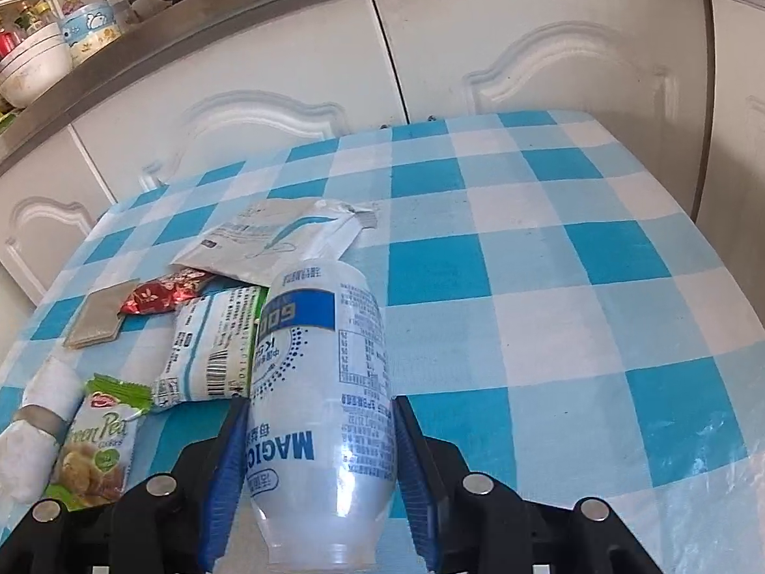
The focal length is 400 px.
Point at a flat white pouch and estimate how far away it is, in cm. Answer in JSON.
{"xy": [271, 242], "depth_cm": 25.9}
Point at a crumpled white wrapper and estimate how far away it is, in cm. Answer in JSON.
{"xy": [30, 437], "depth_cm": 17.8}
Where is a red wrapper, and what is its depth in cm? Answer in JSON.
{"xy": [167, 294], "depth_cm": 25.7}
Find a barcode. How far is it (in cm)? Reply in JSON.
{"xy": [217, 376], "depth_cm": 18.8}
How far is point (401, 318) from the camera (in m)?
0.204
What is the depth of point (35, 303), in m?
0.716
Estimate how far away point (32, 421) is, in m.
0.185
